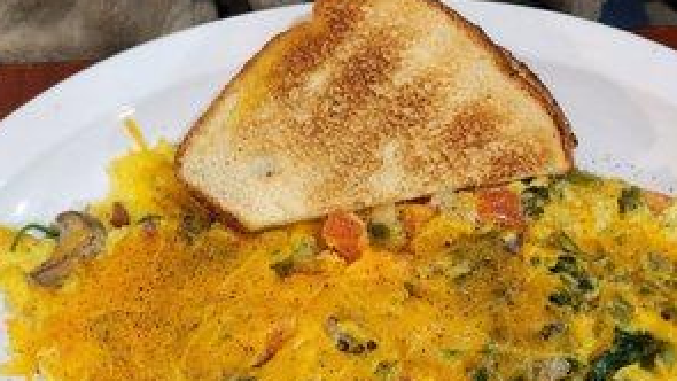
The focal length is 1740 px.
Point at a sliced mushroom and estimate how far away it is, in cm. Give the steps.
Location: (69, 249)
Opposite edges: (40, 285), (95, 219)
Size in pixels = sqrt((95 - 40)^2 + (285 - 219)^2) = 86 px
True size ≈ 2.8 cm
Distance = focal length * true size / size in pixels = 1740 * 2.8 / 86 = 56.7 cm
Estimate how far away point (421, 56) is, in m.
0.569
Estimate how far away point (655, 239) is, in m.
0.547
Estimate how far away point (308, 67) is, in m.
0.575
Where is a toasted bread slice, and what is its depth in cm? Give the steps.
Location: (370, 113)
Opposite edges: (182, 145), (545, 90)
Size in pixels = sqrt((545 - 182)^2 + (145 - 90)^2) = 367 px
True size ≈ 11.9 cm
Distance = focal length * true size / size in pixels = 1740 * 11.9 / 367 = 56.4 cm
